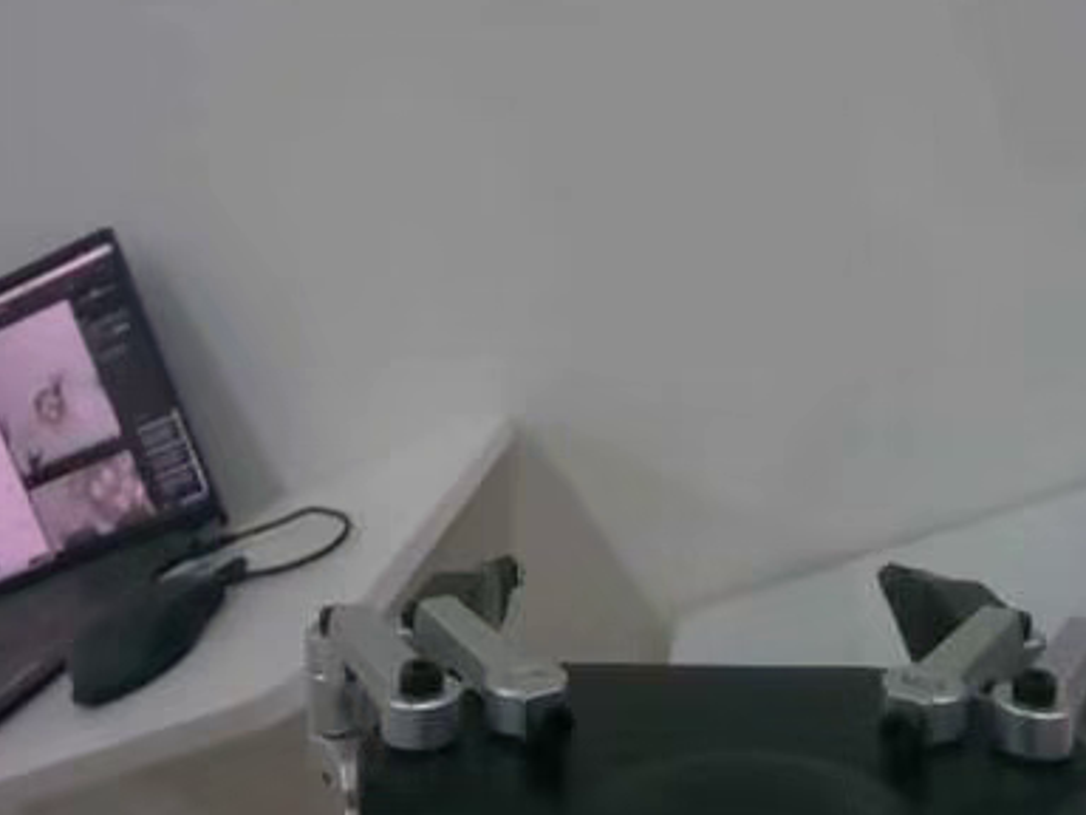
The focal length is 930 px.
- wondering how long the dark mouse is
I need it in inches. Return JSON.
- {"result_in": 4}
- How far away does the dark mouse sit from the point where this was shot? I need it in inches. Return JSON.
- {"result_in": 19}
